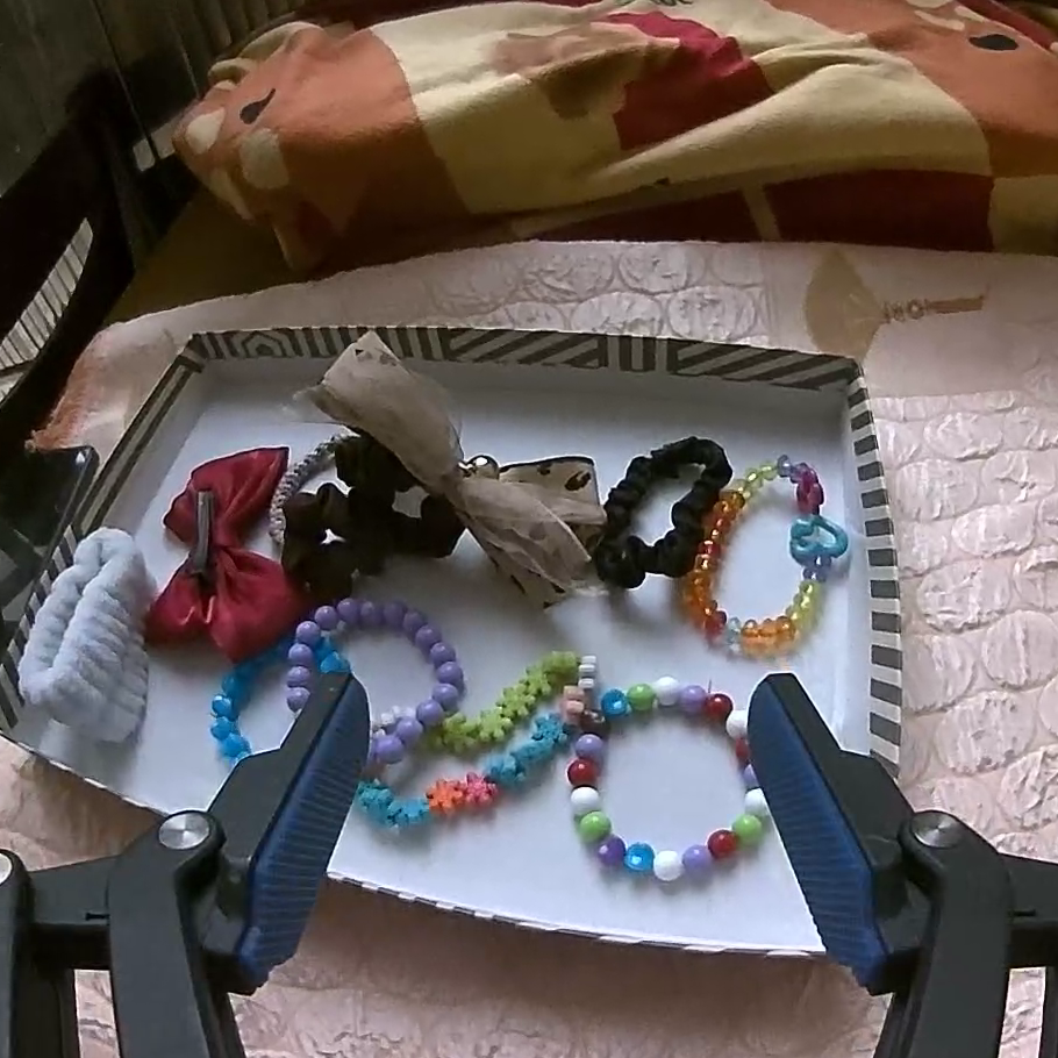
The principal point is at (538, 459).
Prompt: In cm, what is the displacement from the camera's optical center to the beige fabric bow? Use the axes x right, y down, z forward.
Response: (-0.8, 0.3, 24.3)

